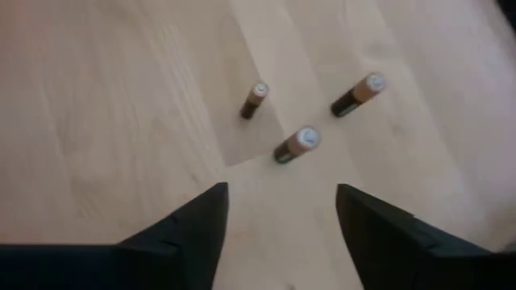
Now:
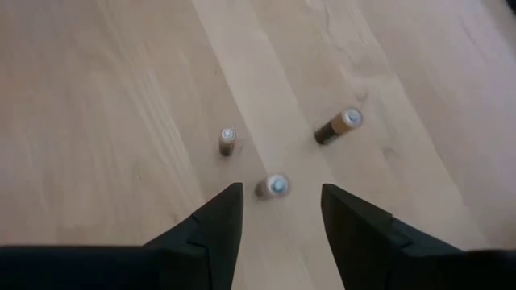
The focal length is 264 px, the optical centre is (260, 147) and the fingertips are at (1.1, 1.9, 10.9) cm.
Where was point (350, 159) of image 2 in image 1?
[363, 134]
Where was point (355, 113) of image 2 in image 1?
[379, 79]
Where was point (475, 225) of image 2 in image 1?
[476, 208]
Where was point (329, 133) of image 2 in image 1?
[347, 103]
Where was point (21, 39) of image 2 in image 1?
out of view
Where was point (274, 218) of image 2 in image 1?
[292, 182]
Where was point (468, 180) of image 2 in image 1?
[470, 165]
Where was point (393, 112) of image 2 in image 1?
[402, 94]
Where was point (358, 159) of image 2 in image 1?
[370, 133]
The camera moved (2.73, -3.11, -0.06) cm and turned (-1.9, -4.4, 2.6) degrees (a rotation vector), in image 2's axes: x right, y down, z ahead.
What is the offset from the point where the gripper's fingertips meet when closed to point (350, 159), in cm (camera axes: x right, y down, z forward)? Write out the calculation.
Match in image 1: (363, 134)
Lens distortion: small
Without the rotation = (363, 134) rotated by (1.9, 4.4, -2.6) degrees = (386, 119)
Shift in y = 119 - 159 = -40 px
Pixels from centre = 119 - 147 = -28 px
Depth = (focal length · move down - pixels from centre · move ahead) / shift = (264 · (-3.11) - (-28) · (-0.06)) / (-40) = (-821.04 - 1.68) / (-40) = -822.72 / (-40) = 20.6 cm
Right of the camera = (x - centre x) · depth / focal length = (350 - 260) · 20.6 / 264 = 7.0 cm
Down from the camera = (y - centre y) · depth / focal length = (159 - 147) · 20.6 / 264 = 0.9 cm
Offset = (right, down, depth) - fingertips = (7.0, 0.9, 20.6) - (1.1, 1.9, 10.9) = (5.9, -1.0, 9.7) cm
Between the fingers? no
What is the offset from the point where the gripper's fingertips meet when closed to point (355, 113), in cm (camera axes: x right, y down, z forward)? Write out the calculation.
Match in image 1: (379, 79)
Lens distortion: small
Without the rotation = (379, 79) rotated by (1.9, 4.4, -2.6) degrees = (402, 61)
Shift in y = 61 - 113 = -52 px
Pixels from centre = 61 - 147 = -86 px
Depth = (focal length · move down - pixels from centre · move ahead) / shift = (264 · (-3.11) - (-86) · (-0.06)) / (-52) = (-821.04 - 5.16) / (-52) = -826.2 / (-52) = 15.9 cm
Right of the camera = (x - centre x) · depth / focal length = (355 - 260) · 15.9 / 264 = 5.7 cm
Down from the camera = (y - centre y) · depth / focal length = (113 - 147) · 15.9 / 264 = -2.0 cm
Offset = (right, down, depth) - fingertips = (5.7, -2.0, 15.9) - (1.1, 1.9, 10.9) = (4.6, -3.9, 5.0) cm
Between the fingers? no
